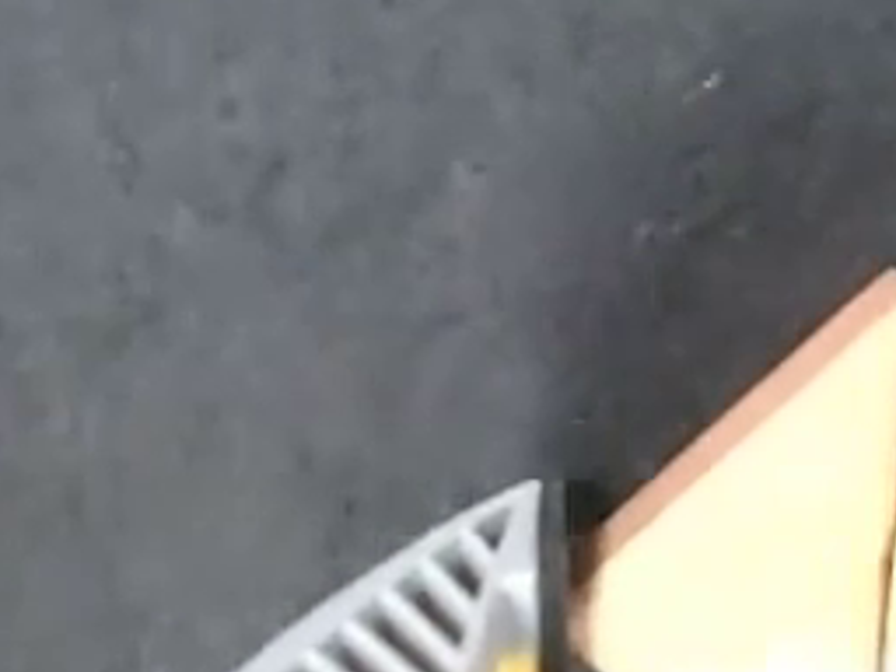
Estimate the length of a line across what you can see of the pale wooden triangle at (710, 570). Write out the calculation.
True span ≈ 2.2 cm
Endpoints: (594, 561), (887, 585)
Span in the image = √((887 − 594)² + (585 − 561)²) = 294 px
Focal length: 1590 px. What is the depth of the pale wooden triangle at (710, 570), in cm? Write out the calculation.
Depth = focal length × true span / span in the image = 1590 × 2.2 / 294 = 11.9 cm
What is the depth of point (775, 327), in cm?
11.1
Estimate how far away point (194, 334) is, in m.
0.111
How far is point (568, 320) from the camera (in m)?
0.111
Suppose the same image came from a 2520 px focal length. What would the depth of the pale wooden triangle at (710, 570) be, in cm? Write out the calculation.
Depth = focal length × true span / span in the image = 2520 × 2.2 / 294 = 18.9 cm
